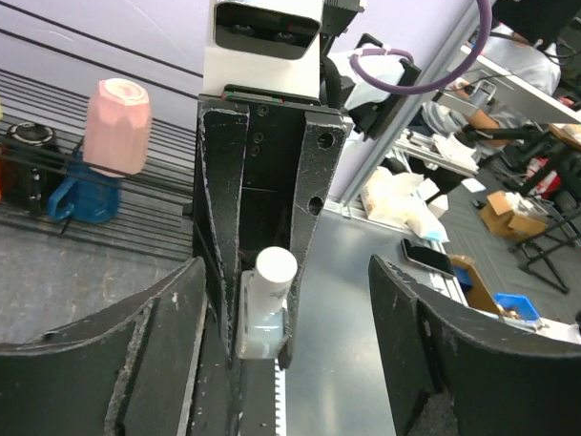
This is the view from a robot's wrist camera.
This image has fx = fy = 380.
Q1. Ranking point [382, 170] and point [560, 210] by distance from the camera, which comes out farther?
A: point [560, 210]
B: point [382, 170]
A1. A: point [560, 210]

Q2. Please determine how far apart point [563, 114] and point [560, 210] are.
A: 485.2 cm
B: 330.5 cm
C: 712.3 cm
D: 225.1 cm
A2. B: 330.5 cm

Q3. What's the camera depth reading for point [476, 205]?
A: 485.9 cm
B: 323.3 cm
A3. B: 323.3 cm

Q4. Quick one: point [420, 212] or point [111, 313], which is farther out from the camera?
A: point [420, 212]
B: point [111, 313]
A4. A: point [420, 212]

Q5. Which has the lower depth value, point [563, 114] or point [489, 219]?
A: point [563, 114]
B: point [489, 219]
A5. A: point [563, 114]

Q6. In three-dimensional space, how far apart are point [489, 219] and point [476, 205]?
A: 20.8 cm
B: 10.8 cm
A6. A: 20.8 cm

